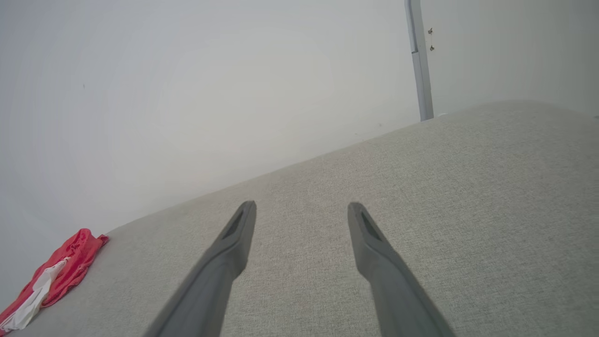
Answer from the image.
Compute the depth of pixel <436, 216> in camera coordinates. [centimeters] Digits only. 23.9
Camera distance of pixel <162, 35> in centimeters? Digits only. 52.9
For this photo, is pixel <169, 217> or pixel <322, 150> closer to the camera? pixel <169, 217>
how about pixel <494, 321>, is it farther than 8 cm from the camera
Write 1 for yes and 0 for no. 1
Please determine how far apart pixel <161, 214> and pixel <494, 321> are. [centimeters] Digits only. 61.4
